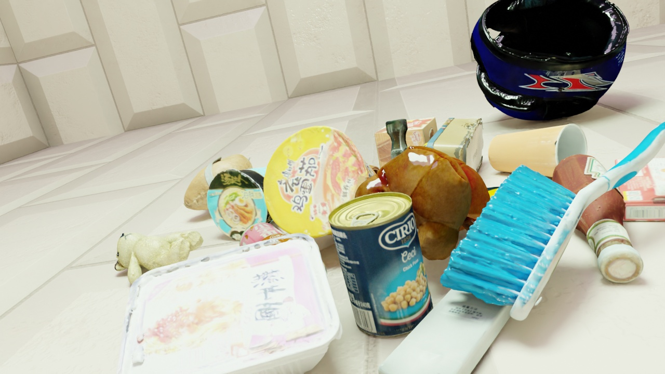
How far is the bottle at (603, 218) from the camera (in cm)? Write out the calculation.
Edges: (571, 156), (634, 279)
Physical size: about 14.6 cm
Size in pixels = sqrt((634 - 571)^2 + (279 - 156)^2) = 138 px
Focal length: about 480 px
Depth = focal length * physical size / size in pixels = 480 * 14.6 / 138 = 50.8 cm
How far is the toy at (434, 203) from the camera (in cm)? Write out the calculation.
Edges: (364, 181), (450, 255)
Physical size: about 12.8 cm
Size in pixels = sqrt((450 - 364)^2 + (255 - 181)^2) = 113 px
Depth = focal length * physical size / size in pixels = 480 * 12.8 / 113 = 54.4 cm
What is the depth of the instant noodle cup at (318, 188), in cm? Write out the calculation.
Edges: (346, 134), (279, 227)
Physical size: about 14.8 cm
Size in pixels = sqrt((346 - 279)^2 + (227 - 134)^2) = 115 px
Depth = focal length * physical size / size in pixels = 480 * 14.8 / 115 = 61.8 cm
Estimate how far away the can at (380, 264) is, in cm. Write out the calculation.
Edges: (365, 195), (393, 336)
Physical size: about 13.1 cm
Size in pixels = sqrt((393 - 365)^2 + (336 - 195)^2) = 144 px
Depth = focal length * physical size / size in pixels = 480 * 13.1 / 144 = 43.7 cm
